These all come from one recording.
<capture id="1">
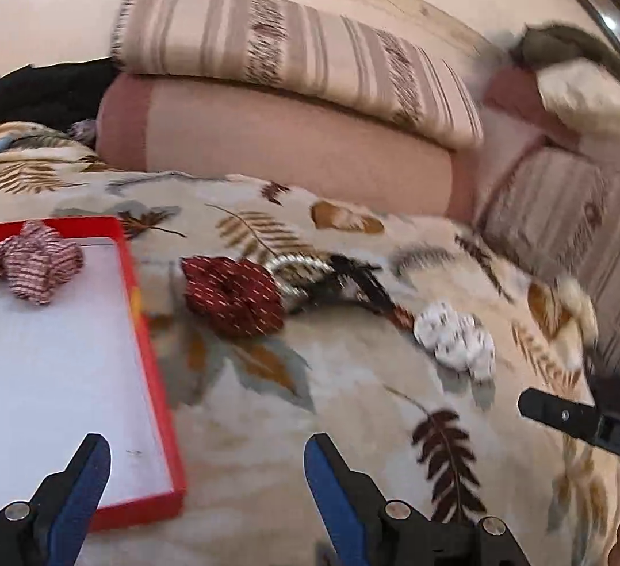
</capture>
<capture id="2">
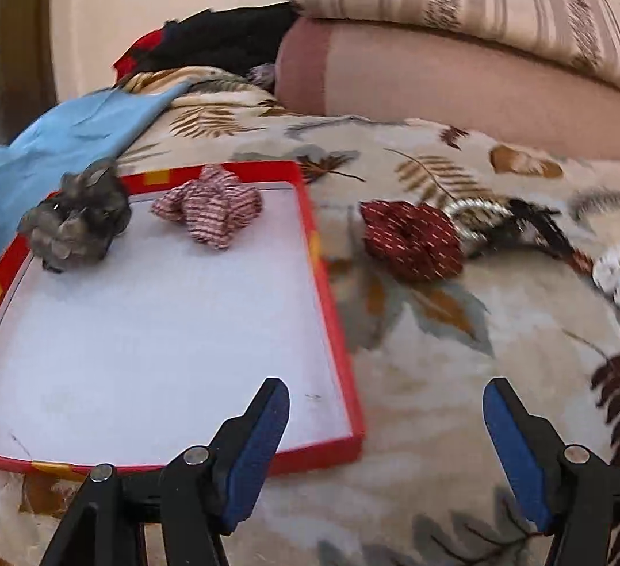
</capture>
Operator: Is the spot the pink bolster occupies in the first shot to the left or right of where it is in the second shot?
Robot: left
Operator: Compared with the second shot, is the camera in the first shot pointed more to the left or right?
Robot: right
